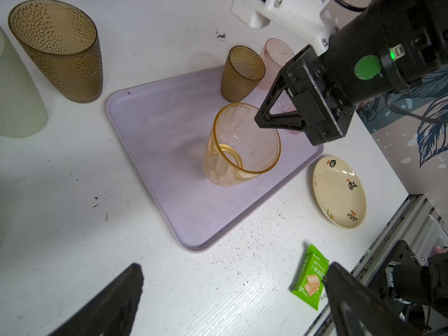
Prompt: To lose sight of the brown dimpled translucent plastic tumbler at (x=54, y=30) as quickly as possible by panning, which way should the camera go, right or left?
Response: right

Prompt: Pushing the cream plate at (x=338, y=189) from its right side in the image, would it travel toward the edge or the middle of the photo?
Response: the middle

